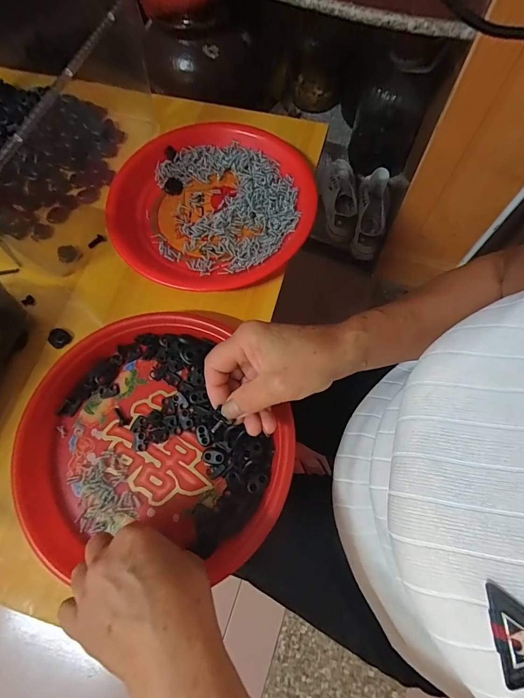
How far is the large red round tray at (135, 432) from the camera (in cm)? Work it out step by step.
Opposite edges: (12, 448), (294, 448)
Real size ≈ 25.7 cm
Size in the image = 294 - 12 = 282 px
Focal length ≈ 360 px
Depth = focal length · real size / size in the image = 360 · 25.7 / 282 = 32.8 cm
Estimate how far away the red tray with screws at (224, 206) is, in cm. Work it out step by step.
Opposite edges: (105, 206), (317, 206)
Real size ≈ 23.8 cm
Size in the image = 317 - 105 = 212 px
Depth = focal length · real size / size in the image = 360 · 23.8 / 212 = 40.4 cm
